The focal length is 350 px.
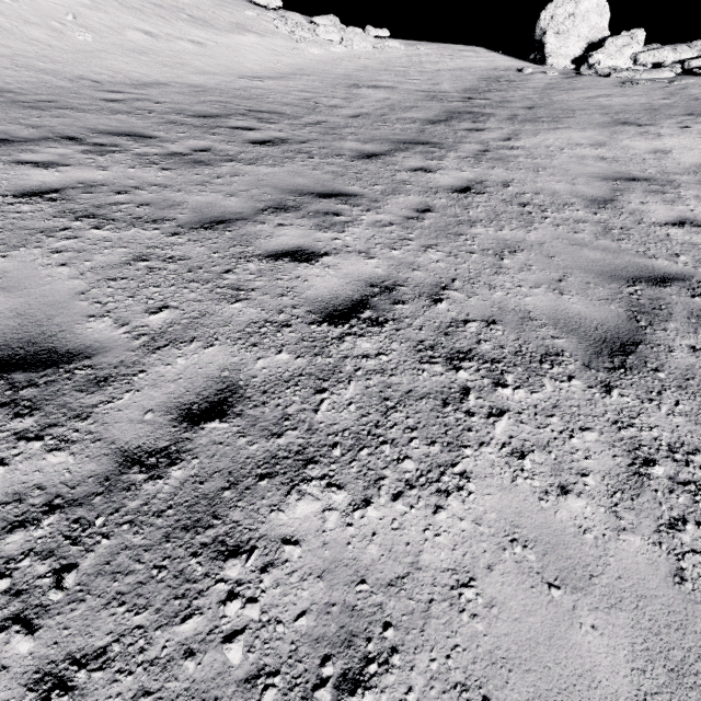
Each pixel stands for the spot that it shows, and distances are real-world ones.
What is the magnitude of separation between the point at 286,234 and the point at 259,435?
264cm

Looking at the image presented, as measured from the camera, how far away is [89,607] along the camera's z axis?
53.1 inches

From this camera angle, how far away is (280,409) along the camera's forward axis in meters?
2.14

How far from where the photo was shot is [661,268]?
4.03m

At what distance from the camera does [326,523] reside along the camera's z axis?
1.66m

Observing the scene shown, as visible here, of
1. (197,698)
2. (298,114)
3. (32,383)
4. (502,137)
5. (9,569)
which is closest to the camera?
(197,698)

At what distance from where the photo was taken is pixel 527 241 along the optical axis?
4363 mm

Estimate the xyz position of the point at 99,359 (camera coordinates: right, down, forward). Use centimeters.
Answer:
(-164, 6, 229)

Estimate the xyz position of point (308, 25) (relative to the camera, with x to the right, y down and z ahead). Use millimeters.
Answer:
(-2145, -16519, 17828)

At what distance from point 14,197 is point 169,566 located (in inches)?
186

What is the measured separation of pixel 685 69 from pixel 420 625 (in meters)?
22.1

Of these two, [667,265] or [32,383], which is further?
[667,265]

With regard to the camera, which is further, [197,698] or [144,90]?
[144,90]

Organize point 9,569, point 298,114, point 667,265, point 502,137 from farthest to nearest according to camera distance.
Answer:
point 298,114
point 502,137
point 667,265
point 9,569

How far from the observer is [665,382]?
256 cm

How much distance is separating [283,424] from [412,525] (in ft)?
2.90

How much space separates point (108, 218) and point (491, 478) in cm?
444

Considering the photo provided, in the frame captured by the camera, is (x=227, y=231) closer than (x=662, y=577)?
No

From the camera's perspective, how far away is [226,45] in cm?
1428

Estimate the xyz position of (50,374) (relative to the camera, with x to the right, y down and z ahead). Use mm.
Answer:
(-1853, 146, 2168)

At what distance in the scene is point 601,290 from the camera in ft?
11.6

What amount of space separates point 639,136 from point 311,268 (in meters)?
10.0

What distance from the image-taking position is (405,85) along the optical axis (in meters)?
13.4
